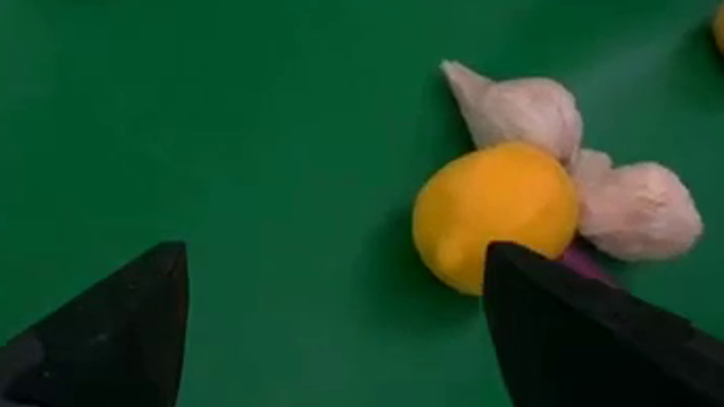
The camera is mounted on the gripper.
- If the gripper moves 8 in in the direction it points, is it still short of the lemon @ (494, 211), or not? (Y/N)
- N
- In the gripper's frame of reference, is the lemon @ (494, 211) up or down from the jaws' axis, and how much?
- 1.4 in down
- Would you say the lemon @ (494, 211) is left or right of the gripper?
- Right
